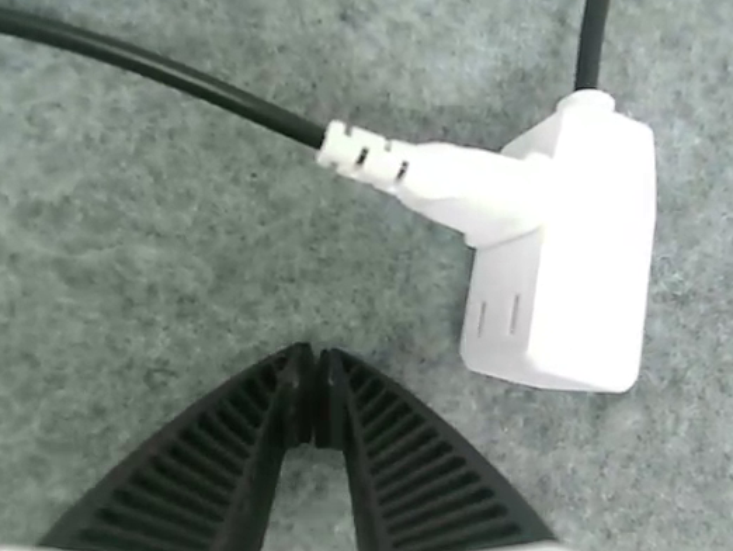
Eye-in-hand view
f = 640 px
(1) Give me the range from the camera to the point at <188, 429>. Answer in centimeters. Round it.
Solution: 10 centimeters
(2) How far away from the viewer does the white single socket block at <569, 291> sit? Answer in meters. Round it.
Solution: 0.12 meters
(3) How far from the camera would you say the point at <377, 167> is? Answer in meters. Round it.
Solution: 0.12 meters
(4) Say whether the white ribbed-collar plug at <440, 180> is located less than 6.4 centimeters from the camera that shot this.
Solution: nope
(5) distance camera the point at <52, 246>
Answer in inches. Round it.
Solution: 5 inches
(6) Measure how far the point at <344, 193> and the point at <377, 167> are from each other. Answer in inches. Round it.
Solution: 1 inch
